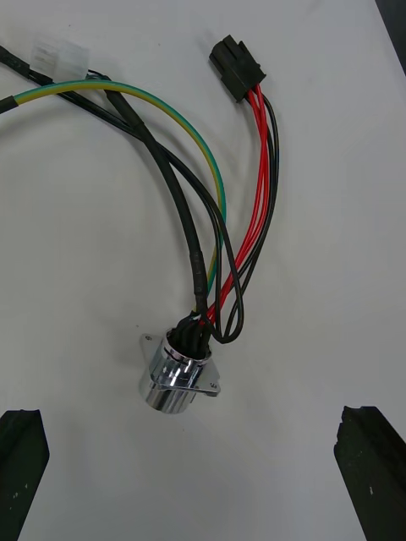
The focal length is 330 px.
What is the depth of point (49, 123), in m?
0.138
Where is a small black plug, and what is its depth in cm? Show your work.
Position in the image: (234, 69)
Edge pixels: (218, 43), (251, 89)
Span in pixels = sqrt((251 - 218)^2 + (89 - 43)^2) = 57 px
Actual span: about 2.5 cm
Distance = focal length * actual span / span in pixels = 330 * 2.5 / 57 = 14.5 cm
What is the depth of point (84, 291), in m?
0.146
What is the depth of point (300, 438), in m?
0.179
